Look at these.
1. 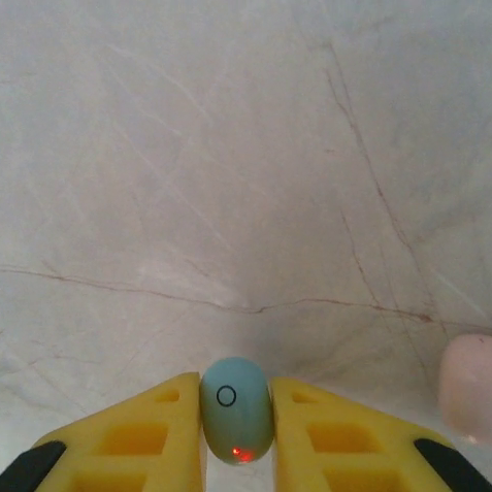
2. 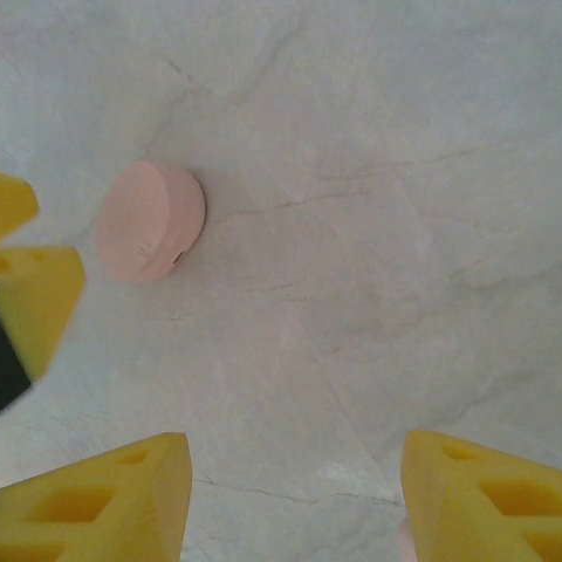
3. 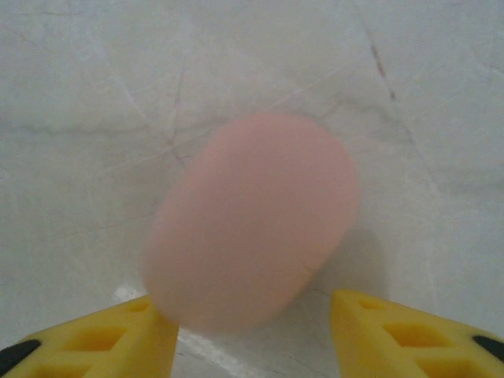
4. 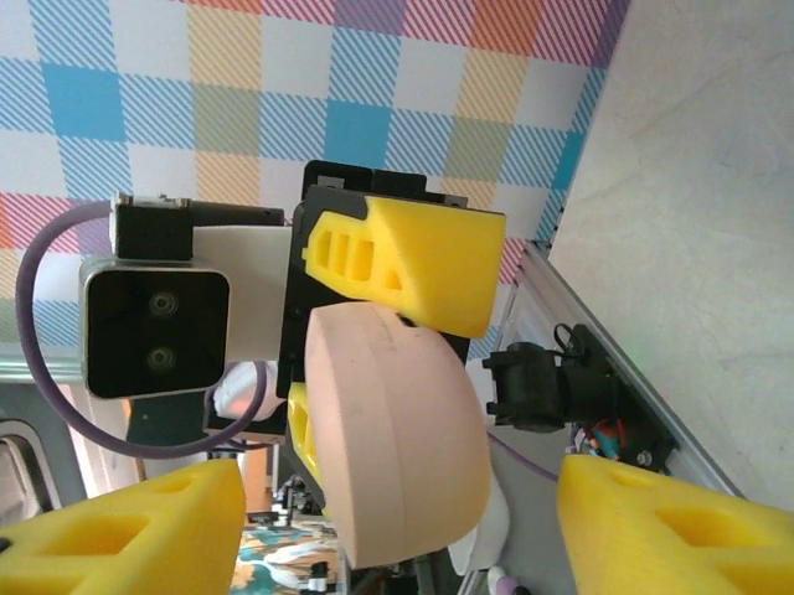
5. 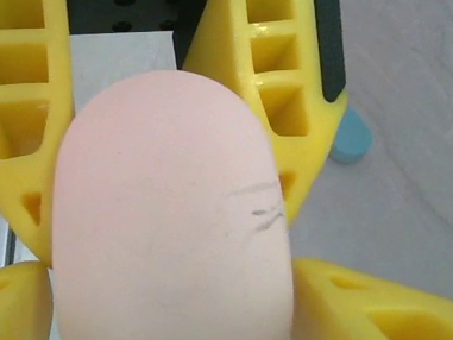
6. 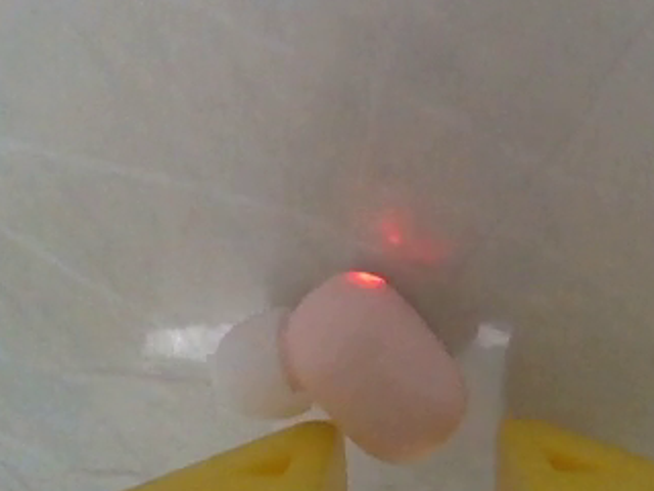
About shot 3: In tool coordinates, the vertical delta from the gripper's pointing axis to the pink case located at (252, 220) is 2 centimetres up.
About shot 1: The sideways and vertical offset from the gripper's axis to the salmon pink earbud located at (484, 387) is 5 centimetres right and 2 centimetres up.
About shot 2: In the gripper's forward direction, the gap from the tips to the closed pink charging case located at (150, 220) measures 11 centimetres.
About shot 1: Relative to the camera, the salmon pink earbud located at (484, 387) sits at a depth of 8 centimetres.
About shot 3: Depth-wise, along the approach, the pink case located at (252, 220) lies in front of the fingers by 1 centimetre.
